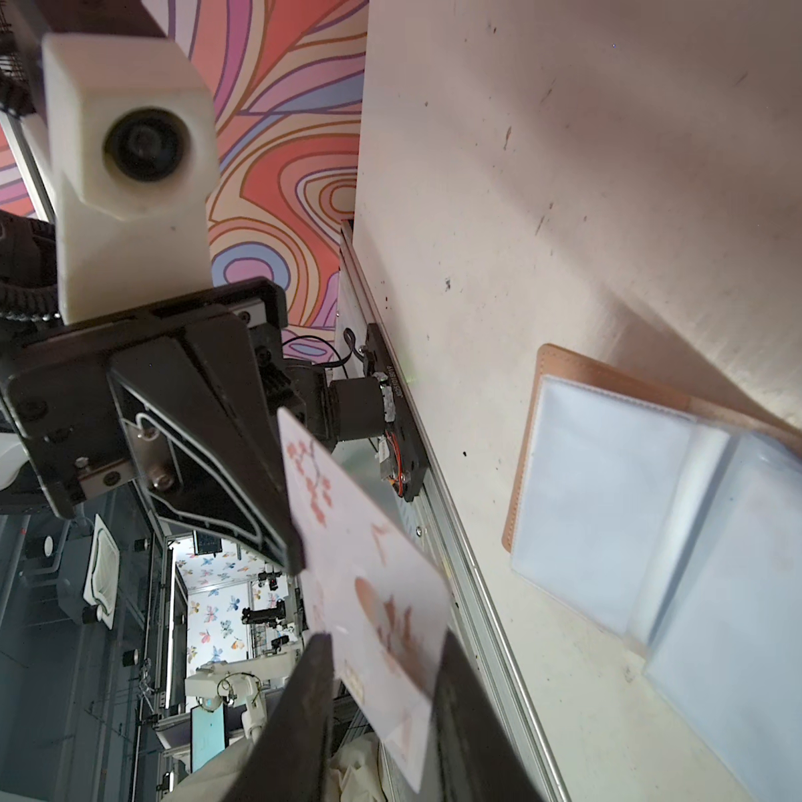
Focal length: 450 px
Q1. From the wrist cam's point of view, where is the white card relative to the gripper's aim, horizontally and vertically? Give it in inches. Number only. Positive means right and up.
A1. -0.1, 0.3

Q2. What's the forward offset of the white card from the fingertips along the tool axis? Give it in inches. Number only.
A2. 0.3

